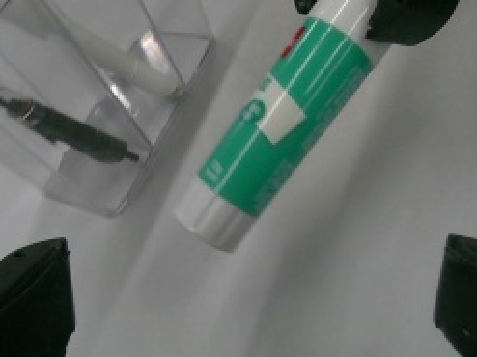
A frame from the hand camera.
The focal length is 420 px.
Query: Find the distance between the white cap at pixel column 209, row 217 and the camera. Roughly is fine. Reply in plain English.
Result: Relative to the camera, the white cap at pixel column 209, row 217 sits at a depth of 13 centimeters.
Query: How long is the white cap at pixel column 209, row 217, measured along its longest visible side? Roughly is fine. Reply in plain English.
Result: A ruler laid along the white cap at pixel column 209, row 217 would read about 2 centimeters.
